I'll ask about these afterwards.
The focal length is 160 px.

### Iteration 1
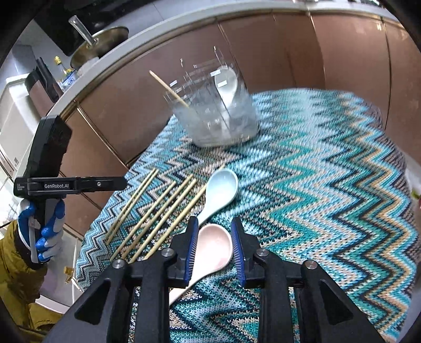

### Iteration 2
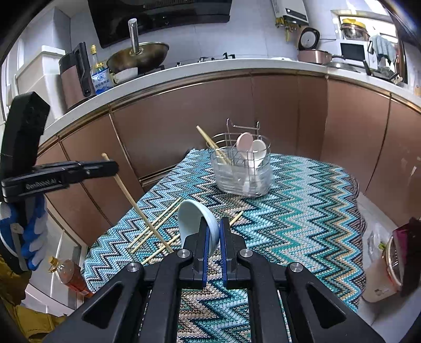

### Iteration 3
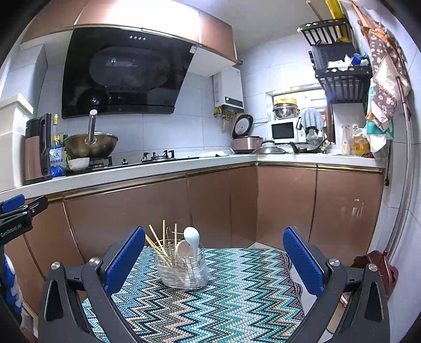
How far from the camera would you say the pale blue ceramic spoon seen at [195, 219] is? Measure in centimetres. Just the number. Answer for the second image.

13.7

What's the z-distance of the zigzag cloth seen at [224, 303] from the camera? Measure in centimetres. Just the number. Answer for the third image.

32.6

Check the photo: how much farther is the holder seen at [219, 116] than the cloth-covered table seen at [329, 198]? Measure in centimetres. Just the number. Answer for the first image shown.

8.0

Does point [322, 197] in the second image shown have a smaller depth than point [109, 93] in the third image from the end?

yes

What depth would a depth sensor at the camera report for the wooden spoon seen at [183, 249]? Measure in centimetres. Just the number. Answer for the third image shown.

38.4

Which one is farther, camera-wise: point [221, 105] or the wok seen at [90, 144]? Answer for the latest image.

point [221, 105]

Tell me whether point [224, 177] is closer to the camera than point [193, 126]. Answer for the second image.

yes

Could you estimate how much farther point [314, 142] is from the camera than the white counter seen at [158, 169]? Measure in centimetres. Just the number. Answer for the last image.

56.2

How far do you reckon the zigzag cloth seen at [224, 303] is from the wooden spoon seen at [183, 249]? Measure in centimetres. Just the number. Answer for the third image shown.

18.2

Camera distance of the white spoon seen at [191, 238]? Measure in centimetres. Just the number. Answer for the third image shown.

39.3

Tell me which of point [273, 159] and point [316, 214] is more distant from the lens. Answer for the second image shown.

point [273, 159]

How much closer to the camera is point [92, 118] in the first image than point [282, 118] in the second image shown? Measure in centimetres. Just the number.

32.1

